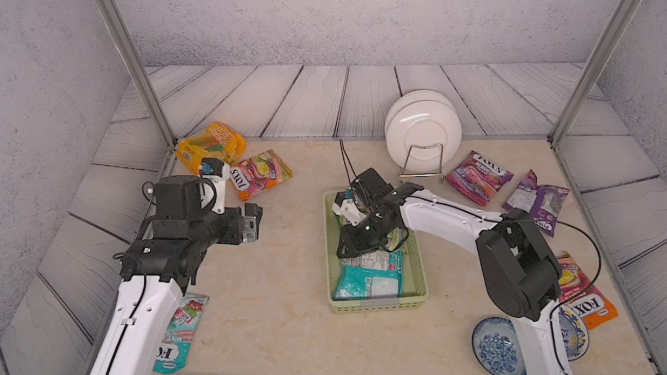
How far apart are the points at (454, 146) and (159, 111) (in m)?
0.829
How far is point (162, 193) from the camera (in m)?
0.562
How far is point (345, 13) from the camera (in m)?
0.970
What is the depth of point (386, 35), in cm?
101.2
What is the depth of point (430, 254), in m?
0.976
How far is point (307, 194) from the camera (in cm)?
110.5
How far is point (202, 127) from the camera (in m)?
1.225
